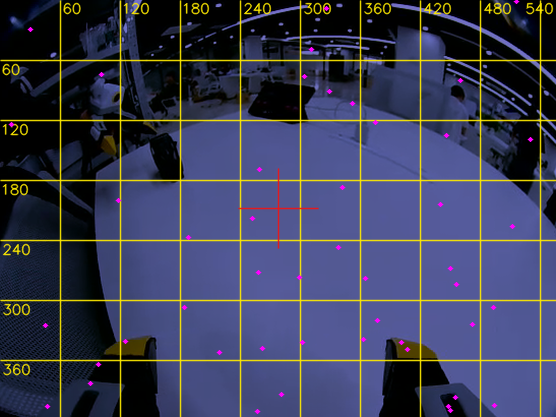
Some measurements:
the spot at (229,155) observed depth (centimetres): 45.1
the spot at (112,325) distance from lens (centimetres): 16.0
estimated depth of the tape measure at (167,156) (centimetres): 37.3
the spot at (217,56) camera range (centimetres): 431.9
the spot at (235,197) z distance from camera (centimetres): 32.8
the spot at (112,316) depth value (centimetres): 16.9
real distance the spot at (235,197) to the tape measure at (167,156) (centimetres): 17.8
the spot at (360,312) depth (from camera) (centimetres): 18.3
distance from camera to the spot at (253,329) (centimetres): 17.4
